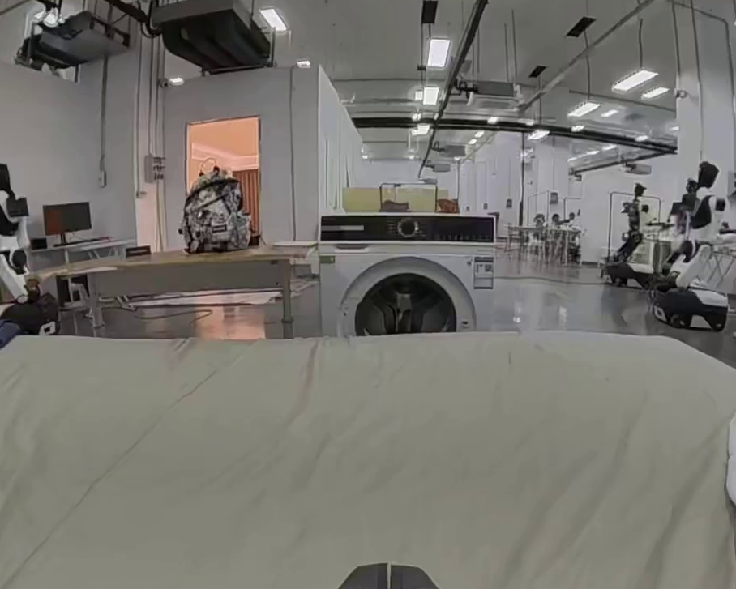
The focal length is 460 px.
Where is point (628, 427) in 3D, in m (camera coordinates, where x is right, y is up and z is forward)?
(0.333, -0.160, 0.508)

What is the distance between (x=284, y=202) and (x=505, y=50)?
16.446 feet

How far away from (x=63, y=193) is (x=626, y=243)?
25.001 feet

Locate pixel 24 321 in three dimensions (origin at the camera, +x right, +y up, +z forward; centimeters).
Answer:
(-273.6, -10.5, 303.5)

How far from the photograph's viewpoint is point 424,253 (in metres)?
1.469

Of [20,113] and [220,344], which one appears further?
[20,113]

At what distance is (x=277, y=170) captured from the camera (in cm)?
626.1

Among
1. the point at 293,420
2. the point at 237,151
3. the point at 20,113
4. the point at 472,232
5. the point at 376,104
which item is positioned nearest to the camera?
the point at 293,420

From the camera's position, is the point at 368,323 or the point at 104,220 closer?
the point at 368,323

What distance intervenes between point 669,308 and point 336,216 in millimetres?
3459

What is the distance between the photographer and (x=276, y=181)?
20.614 ft

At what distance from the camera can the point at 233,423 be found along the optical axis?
0.560 meters

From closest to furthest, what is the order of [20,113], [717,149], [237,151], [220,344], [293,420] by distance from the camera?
1. [293,420]
2. [220,344]
3. [20,113]
4. [717,149]
5. [237,151]

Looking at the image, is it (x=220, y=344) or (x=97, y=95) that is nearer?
(x=220, y=344)

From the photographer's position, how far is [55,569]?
0.280 meters

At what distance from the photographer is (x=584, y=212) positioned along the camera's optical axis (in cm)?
688.3

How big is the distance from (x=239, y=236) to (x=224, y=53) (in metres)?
5.103

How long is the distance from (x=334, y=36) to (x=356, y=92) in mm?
1157

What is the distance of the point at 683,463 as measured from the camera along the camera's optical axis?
1.343 feet

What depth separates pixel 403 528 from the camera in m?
0.354

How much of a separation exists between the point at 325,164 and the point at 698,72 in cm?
553.6

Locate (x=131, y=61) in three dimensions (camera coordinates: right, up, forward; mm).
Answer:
(-3178, 3263, 5334)

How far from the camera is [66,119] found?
502.5 cm
